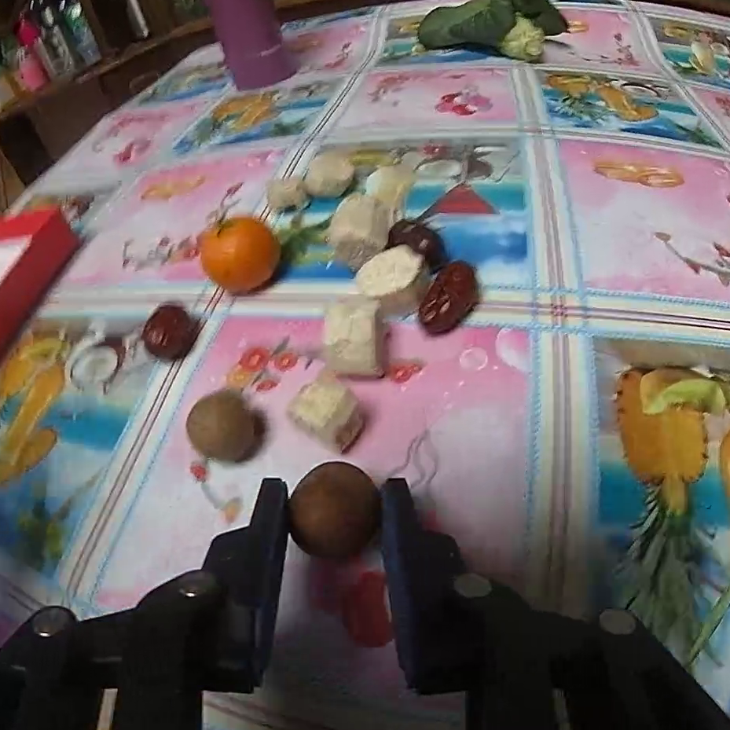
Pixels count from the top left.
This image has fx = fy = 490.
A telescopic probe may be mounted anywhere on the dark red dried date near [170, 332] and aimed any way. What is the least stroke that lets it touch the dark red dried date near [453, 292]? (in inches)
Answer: 4 in.
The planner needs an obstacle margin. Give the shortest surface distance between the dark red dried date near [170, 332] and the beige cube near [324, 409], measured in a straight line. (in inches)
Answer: 3 in.
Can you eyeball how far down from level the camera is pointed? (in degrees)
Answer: 50°.
